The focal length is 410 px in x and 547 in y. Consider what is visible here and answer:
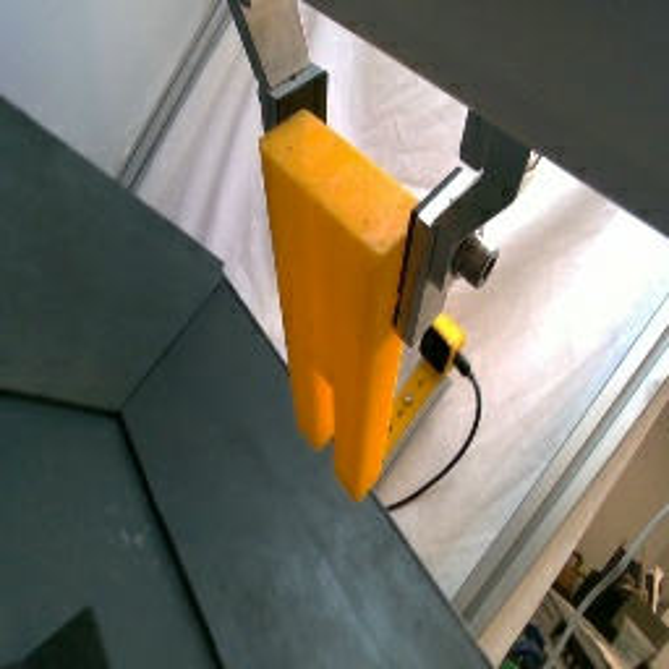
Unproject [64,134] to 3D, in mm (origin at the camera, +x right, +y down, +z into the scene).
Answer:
(-567, -329, 875)

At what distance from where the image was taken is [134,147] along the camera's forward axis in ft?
3.090

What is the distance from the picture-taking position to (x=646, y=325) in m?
0.453

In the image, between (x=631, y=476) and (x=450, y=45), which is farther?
(x=631, y=476)

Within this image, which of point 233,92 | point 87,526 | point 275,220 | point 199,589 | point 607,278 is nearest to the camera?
point 275,220

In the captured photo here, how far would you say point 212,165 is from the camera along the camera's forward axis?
0.864 meters

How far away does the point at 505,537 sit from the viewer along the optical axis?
0.453 m

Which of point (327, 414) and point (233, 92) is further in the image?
point (233, 92)

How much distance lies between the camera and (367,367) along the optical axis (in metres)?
0.142

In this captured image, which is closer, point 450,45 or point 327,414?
point 450,45

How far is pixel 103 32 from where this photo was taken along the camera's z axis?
2.780 feet

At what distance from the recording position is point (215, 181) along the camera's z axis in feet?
2.786

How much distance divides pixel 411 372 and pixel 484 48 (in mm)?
520

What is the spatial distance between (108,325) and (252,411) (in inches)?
7.24

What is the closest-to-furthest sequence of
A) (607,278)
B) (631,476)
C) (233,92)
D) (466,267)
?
1. (466,267)
2. (607,278)
3. (233,92)
4. (631,476)

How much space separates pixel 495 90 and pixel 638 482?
4.237m

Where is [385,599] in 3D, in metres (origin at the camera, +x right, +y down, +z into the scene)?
(0.059, 0.197, 0.406)

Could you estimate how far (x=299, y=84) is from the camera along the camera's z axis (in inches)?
5.14

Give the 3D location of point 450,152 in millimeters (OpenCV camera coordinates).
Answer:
(199, -222, 653)

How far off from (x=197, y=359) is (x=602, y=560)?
4052 mm

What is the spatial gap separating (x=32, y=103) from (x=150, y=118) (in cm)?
22.4

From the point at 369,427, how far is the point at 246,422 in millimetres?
350

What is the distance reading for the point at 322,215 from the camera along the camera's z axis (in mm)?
118
